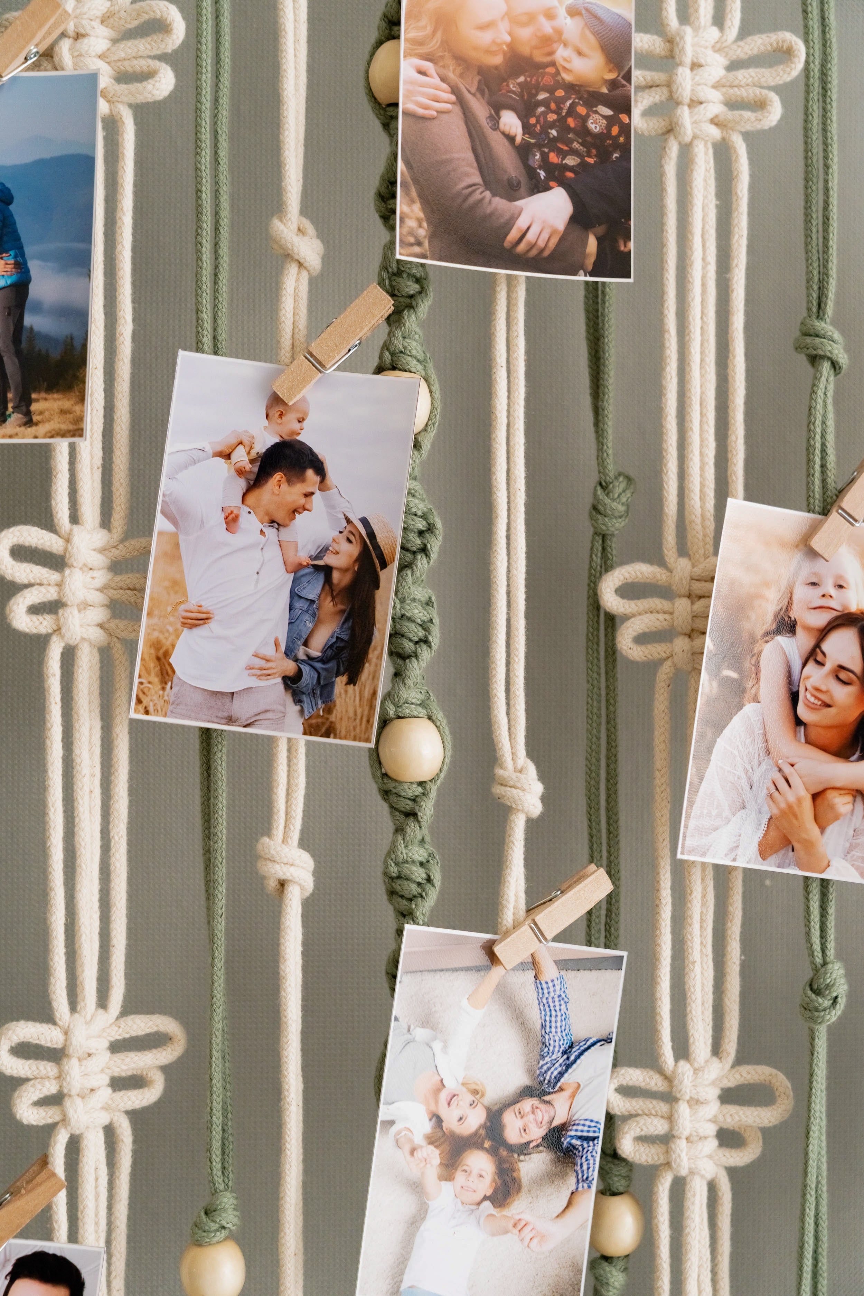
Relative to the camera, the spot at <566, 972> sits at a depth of six hundred forty-three millimetres.
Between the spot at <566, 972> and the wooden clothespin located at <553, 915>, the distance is twenty-five millimetres.
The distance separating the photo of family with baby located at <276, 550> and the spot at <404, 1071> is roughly two hundred twenty-three millimetres.
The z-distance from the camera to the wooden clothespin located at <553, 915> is six hundred forty millimetres.
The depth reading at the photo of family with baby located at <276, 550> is six hundred twenty-eight millimetres.
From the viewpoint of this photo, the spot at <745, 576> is six hundred thirty-nine millimetres away.
